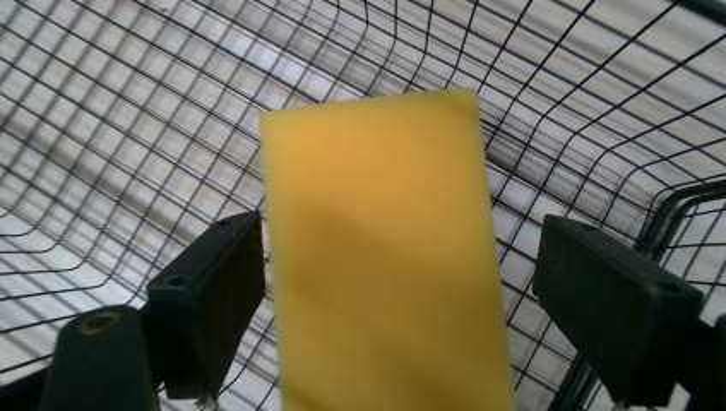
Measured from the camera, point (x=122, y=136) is 6.3 inches away.
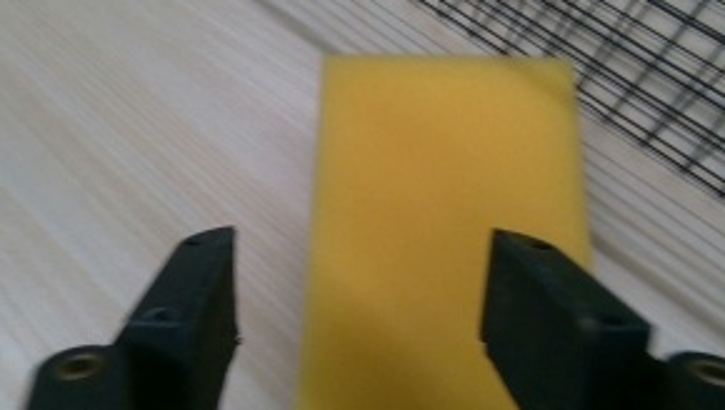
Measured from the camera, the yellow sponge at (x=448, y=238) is 5.7 inches away.
